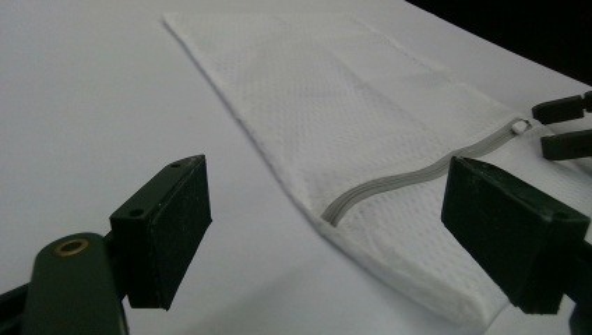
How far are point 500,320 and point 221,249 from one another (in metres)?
0.155

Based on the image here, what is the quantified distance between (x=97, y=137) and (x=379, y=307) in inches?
8.12

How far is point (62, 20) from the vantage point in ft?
1.021

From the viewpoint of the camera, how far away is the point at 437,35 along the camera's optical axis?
0.483 m

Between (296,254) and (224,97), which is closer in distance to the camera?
(296,254)

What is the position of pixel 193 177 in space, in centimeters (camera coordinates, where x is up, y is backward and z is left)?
(-0.3, -8.9, 3.0)

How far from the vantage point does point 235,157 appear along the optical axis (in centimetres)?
21.3

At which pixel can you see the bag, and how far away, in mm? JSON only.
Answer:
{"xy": [363, 131], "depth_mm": 258}

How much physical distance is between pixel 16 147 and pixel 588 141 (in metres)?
0.428

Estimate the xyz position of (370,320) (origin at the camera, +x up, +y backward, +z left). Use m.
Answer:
(-0.075, -0.149, -0.037)

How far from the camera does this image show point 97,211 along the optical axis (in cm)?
16.6

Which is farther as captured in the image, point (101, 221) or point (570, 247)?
point (101, 221)

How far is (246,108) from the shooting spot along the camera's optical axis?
255 millimetres

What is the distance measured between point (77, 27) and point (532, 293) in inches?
15.86

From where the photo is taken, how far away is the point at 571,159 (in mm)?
285

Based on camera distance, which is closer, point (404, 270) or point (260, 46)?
point (404, 270)

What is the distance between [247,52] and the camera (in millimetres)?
325

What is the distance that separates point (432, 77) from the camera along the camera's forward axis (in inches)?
14.29
